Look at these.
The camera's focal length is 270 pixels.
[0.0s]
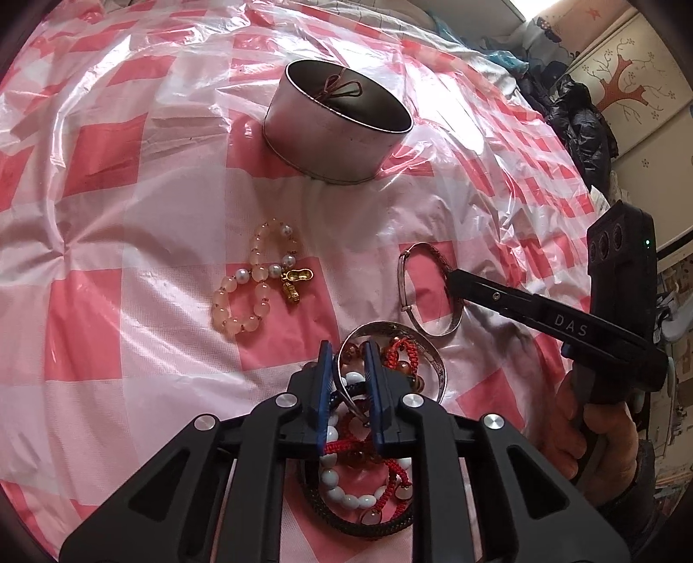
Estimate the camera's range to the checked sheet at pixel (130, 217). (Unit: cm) 10.3 cm.
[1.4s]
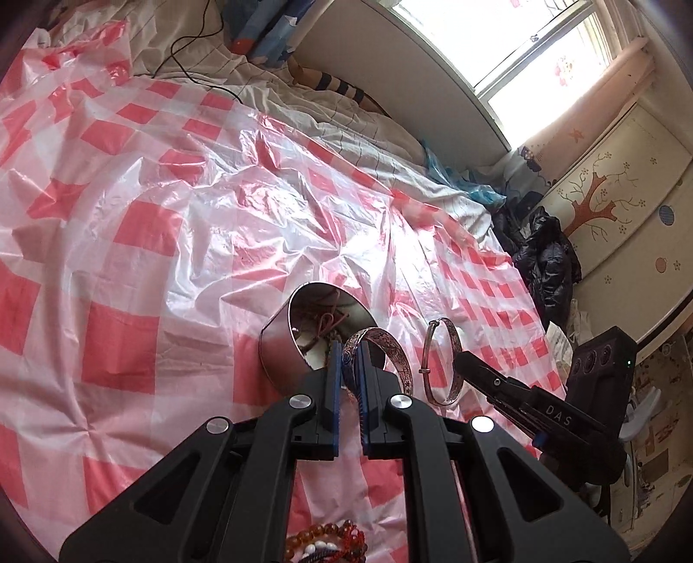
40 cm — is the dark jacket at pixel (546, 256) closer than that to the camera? No.
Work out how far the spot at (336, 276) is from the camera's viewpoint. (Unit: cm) 32.8 cm.
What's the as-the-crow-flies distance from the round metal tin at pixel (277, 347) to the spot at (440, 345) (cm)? 25.0 cm.
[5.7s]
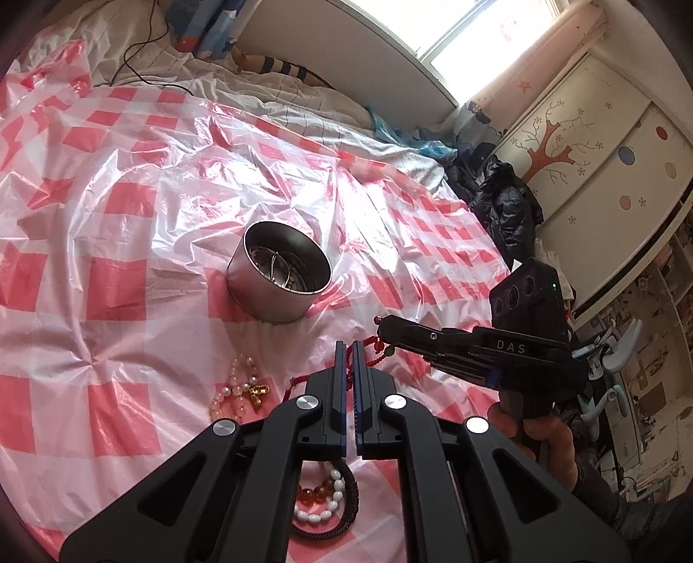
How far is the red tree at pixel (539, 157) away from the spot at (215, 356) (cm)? 198.7 cm.
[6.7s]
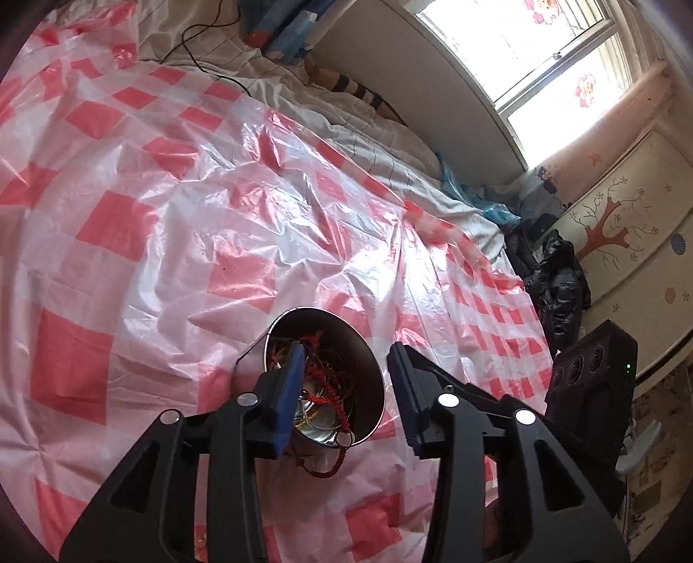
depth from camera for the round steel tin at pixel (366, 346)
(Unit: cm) 20.3 cm.
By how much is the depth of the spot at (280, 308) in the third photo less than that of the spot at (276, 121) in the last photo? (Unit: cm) 14.1 cm.
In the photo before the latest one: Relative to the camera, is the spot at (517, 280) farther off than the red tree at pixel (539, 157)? No.
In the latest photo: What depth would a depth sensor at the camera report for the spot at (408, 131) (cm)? 82.4 cm.
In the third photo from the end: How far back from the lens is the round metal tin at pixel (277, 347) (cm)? 18.7 cm.
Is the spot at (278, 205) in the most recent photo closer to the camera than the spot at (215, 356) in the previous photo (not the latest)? No.
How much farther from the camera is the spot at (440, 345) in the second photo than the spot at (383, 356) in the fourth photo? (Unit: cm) 8.2 cm.
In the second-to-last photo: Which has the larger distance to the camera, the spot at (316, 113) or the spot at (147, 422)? The spot at (316, 113).
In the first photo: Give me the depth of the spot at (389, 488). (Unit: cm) 10.1 cm.
